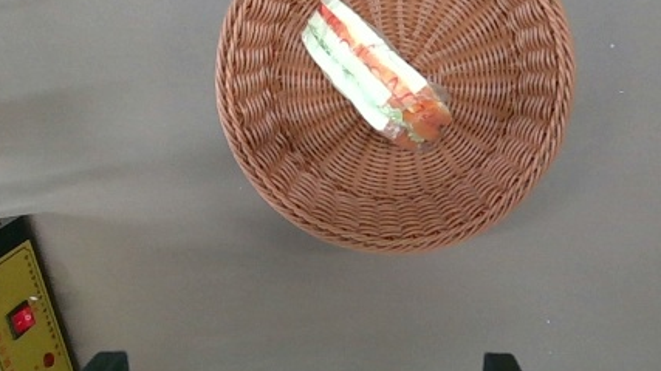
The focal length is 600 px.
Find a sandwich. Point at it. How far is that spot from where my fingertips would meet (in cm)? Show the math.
Where the fingertips would meet: at (311, 362), depth ≈ 16.3 cm
Sandwich: at (373, 73), depth ≈ 43.9 cm
Forward = object depth − fingertip depth = 43.9 − 16.3 = 27.6 cm
Right of the fingertips ≈ 2.5 cm
Down from the fingertips ≈ -12.3 cm
Total distance = √(forward² + right² + down²) = √(27.6² + 2.5² + (-12.3)²) = 30.3 cm
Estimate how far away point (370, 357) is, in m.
0.62
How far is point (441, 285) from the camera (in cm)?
60.0
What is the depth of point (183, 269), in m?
0.61
